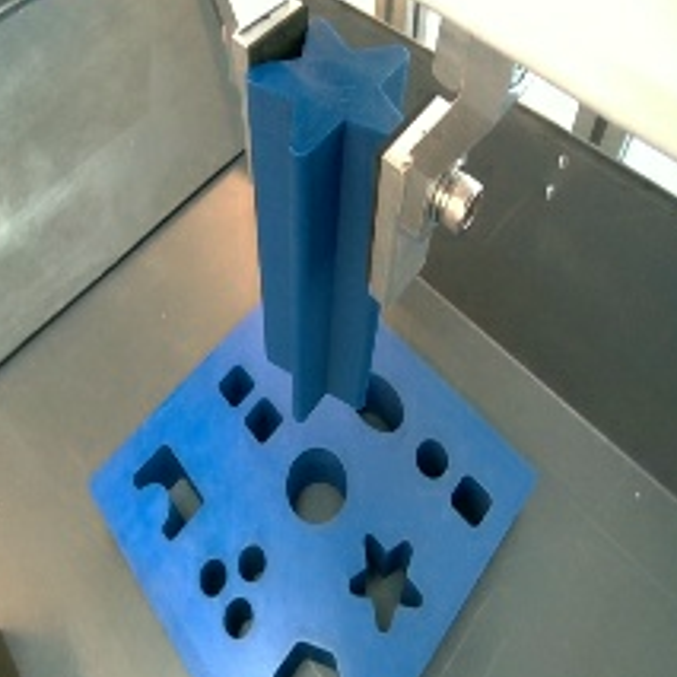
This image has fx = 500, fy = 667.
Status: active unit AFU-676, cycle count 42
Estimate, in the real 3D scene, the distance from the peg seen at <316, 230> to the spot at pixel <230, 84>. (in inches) 19.0 inches.
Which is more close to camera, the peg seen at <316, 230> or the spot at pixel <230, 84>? The peg seen at <316, 230>.
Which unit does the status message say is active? The active unit is AFU-676.
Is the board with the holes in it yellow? No, the board with the holes is blue.
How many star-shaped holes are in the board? Just one.
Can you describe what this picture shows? A gripper's metal jaws hold a long blue piece with a star-shaped end above a flat panel with openings of various shapes, lying on a grey surface.
